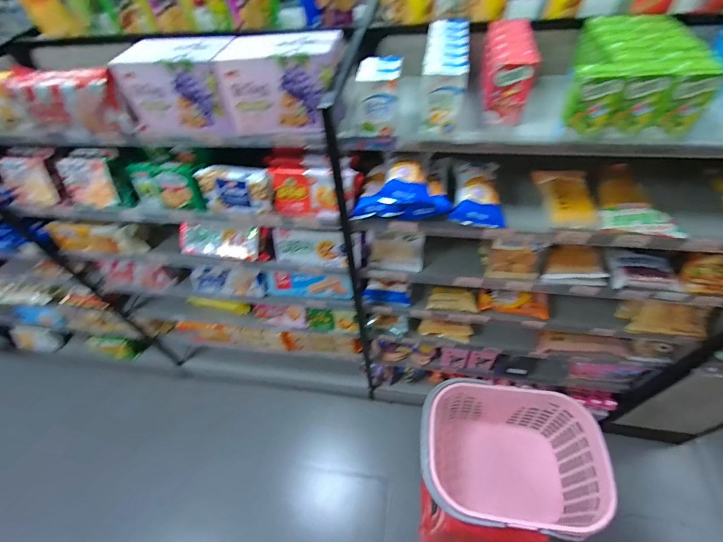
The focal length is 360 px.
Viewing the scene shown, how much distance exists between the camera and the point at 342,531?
1.482m

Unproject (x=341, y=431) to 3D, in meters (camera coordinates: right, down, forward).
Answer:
(-0.097, 0.778, 1.726)

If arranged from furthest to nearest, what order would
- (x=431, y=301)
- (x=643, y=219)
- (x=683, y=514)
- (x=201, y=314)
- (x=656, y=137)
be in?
(x=683, y=514) → (x=201, y=314) → (x=431, y=301) → (x=643, y=219) → (x=656, y=137)

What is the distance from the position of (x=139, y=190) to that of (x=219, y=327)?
68.9 cm

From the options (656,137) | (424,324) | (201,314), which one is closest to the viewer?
(656,137)

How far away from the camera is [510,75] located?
60.1 cm

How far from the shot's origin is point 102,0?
0.851 metres

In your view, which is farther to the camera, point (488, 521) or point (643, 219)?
point (488, 521)

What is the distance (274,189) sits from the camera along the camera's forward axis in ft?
2.504

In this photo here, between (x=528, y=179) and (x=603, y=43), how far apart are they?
274 mm

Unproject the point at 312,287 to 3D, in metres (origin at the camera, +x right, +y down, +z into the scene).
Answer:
(-0.144, 0.048, 1.048)

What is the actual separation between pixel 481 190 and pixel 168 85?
627mm

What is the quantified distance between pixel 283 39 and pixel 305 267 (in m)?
0.503

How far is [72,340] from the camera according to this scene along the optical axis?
1619 mm

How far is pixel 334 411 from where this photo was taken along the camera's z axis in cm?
173.9

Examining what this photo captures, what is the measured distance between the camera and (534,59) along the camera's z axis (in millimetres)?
590

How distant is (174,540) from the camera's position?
186.3cm

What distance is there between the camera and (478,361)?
127.7 cm

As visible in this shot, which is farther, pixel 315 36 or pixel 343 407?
pixel 343 407

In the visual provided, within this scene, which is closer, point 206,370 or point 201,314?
point 201,314

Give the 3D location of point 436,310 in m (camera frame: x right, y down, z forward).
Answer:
(0.215, 0.114, 1.022)

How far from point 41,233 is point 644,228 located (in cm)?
147.6

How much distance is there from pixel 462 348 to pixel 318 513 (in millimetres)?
1102
